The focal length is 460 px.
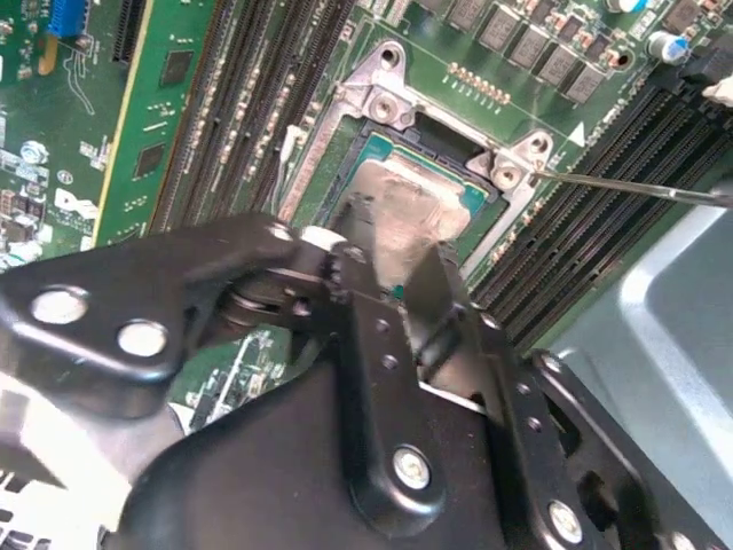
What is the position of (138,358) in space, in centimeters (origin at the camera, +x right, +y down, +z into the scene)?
(-3.0, 1.1, 6.0)

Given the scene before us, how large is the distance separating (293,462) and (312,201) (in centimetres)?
11.0

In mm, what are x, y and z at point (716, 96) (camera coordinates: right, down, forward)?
(97, -49, 124)

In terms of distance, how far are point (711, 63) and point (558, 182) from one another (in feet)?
0.165

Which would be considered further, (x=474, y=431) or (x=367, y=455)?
(x=474, y=431)

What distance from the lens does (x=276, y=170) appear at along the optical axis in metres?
0.154

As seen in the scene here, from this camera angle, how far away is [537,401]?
9.1cm

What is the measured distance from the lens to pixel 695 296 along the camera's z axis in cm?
15.2

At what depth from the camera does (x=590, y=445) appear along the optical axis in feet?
0.318

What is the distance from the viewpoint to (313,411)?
7.1cm

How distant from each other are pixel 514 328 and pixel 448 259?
6.4cm

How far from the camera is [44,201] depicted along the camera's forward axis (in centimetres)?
16.5

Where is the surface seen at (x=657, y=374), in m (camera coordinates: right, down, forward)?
(0.098, 0.034, 0.149)

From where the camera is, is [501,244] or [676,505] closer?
[676,505]

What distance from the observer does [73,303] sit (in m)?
0.062

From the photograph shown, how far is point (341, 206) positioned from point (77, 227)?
0.103 m

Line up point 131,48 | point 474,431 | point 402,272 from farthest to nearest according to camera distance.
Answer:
point 402,272 > point 131,48 > point 474,431

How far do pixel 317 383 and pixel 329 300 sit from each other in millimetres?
27

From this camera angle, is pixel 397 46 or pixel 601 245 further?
pixel 601 245

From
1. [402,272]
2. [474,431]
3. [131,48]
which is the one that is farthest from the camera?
[402,272]

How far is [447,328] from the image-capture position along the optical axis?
11.8 centimetres

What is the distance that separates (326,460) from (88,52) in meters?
0.141

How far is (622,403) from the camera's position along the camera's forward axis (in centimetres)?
15.6
